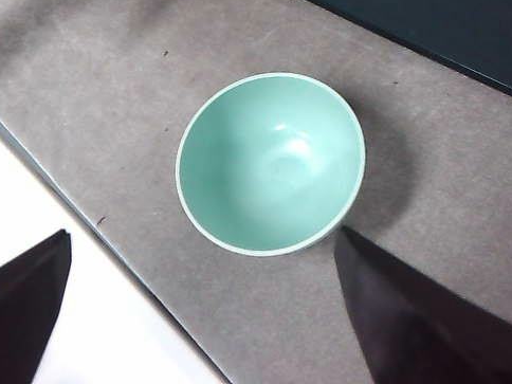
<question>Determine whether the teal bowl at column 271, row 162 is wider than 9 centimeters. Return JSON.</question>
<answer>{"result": true}</answer>
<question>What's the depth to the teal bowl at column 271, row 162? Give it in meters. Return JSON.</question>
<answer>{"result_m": 0.347}</answer>
